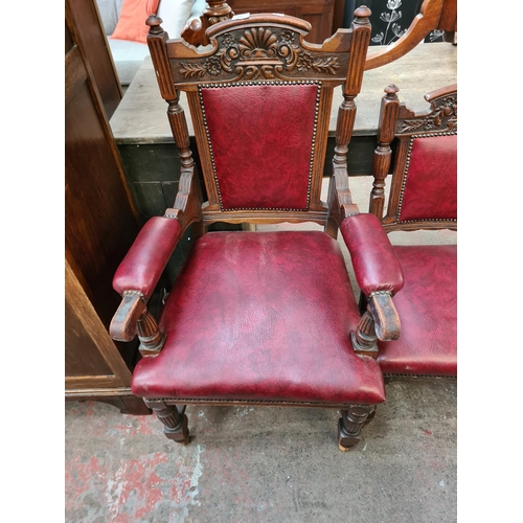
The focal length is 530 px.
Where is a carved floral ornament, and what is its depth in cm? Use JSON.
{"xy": [259, 57], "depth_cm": 122.1}
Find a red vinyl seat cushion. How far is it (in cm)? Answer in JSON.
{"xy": [262, 325], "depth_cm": 125.2}
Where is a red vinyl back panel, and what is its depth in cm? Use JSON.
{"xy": [262, 143], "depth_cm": 133.5}
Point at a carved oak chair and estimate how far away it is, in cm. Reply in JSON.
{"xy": [260, 277], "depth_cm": 135.6}
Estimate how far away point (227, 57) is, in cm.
122.0
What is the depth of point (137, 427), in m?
1.60
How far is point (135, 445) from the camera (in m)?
1.56
